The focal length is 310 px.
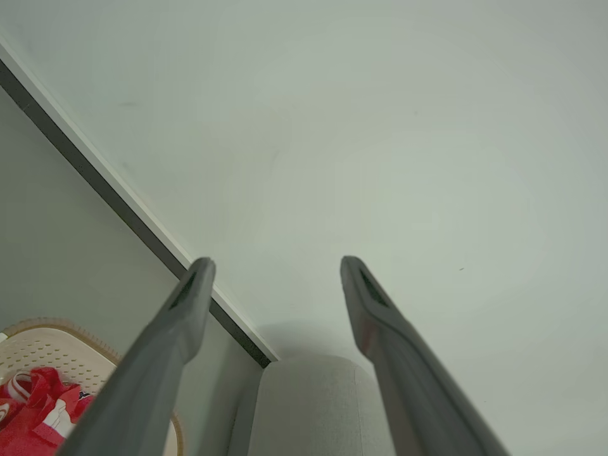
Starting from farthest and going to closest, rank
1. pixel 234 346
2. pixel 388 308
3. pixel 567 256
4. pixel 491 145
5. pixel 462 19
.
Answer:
pixel 234 346, pixel 567 256, pixel 491 145, pixel 462 19, pixel 388 308

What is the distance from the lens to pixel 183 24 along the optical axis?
467mm

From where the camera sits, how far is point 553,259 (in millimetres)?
675

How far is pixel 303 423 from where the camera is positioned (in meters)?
0.576

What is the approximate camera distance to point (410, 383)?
2.65 inches

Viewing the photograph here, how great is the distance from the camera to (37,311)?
428 mm

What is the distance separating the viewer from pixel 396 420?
0.068 metres

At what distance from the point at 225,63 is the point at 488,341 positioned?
2.878 feet

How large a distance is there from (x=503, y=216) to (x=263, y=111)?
493 millimetres

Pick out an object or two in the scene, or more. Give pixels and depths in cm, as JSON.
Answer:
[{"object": "clothing", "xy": [29, 412], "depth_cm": 31.9}]

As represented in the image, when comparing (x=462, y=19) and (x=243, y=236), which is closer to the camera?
(x=462, y=19)

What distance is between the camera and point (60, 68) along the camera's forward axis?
0.496m

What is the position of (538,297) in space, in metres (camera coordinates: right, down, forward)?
(0.526, 0.157, 0.732)

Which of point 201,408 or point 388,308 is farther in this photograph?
point 201,408

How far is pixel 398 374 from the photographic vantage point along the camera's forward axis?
2.76 inches

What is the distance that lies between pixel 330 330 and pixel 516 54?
67.4 cm

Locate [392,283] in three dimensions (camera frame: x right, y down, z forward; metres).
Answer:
(0.201, 0.127, 0.727)

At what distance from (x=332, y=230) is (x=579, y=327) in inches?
25.97
